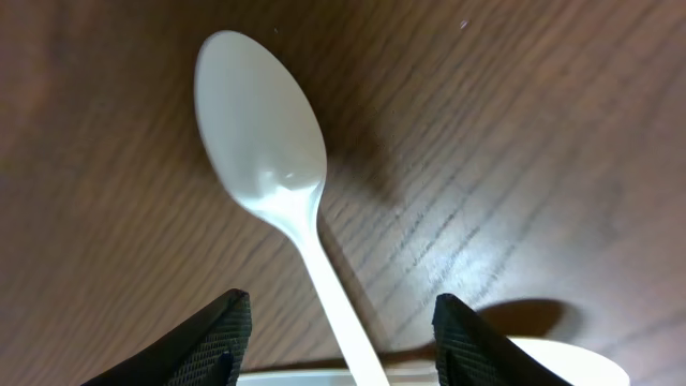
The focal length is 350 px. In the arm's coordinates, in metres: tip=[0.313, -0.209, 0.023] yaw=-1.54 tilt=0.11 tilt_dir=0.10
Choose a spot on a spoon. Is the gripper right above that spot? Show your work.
Spoon: at (261, 133)
Spot straight below the gripper: (340, 257)
Error right in the picture ≈ -0.025 m
Error up in the picture ≈ 0.046 m
Picture right, in the arm's axes = (cos(yaw), sin(yaw)) = (cos(-1.54), sin(-1.54)) = (0.031, -1.000)
Picture up, in the arm's axes = (-sin(yaw), cos(yaw)) = (1.000, 0.031)
Move = error right × picture right + error up × picture up = -0.025 × (0.031, -1.000) + 0.046 × (1.000, 0.031) = (0.045, 0.026) m
New position = tip + move = (0.313, -0.209) + (0.045, 0.026) = (0.358, -0.183) m
Length of the move = √(0.045² + 0.026²) = 0.052 m
Lined up (within 0.02 m)? 0.052 ≥ 0.02, so no
